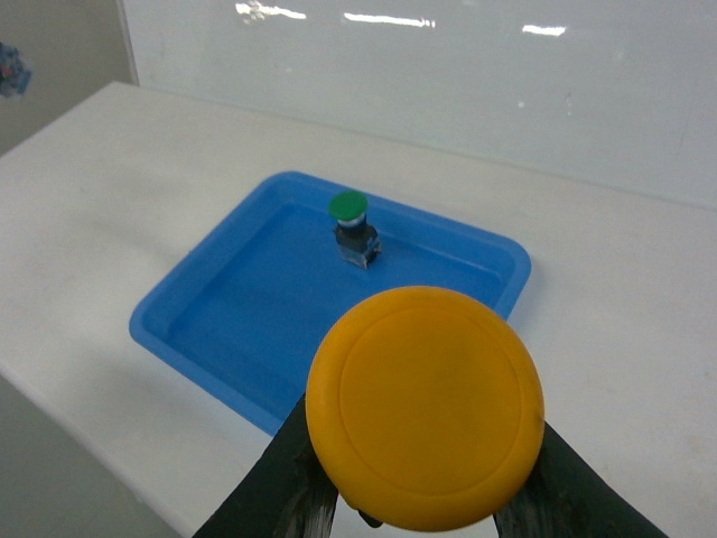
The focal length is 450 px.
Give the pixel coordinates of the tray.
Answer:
(203, 337)

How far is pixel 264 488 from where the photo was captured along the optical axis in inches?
2.50

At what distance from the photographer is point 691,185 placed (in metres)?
0.45

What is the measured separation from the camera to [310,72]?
64.1 centimetres

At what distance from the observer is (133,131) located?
751mm

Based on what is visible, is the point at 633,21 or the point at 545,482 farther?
the point at 633,21

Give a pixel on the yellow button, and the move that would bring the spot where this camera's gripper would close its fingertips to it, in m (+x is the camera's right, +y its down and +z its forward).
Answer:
[426, 407], offset (0.001, -0.003, -0.031)

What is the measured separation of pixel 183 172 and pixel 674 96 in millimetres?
606

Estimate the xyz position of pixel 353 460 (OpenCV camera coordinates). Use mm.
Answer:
(-2, 27, 67)

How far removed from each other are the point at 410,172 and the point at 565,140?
17.9 centimetres

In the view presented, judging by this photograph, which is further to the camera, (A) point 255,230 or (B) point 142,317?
(A) point 255,230

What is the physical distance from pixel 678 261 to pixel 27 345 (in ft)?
2.21

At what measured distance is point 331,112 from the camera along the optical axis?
65.0 cm

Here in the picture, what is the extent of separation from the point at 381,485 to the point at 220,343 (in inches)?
15.89

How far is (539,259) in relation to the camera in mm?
438

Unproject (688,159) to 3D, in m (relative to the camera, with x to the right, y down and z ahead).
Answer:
(0.328, -0.120, 0.446)

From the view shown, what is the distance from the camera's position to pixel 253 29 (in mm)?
666

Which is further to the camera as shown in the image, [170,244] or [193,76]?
[193,76]

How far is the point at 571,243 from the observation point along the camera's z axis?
444 millimetres
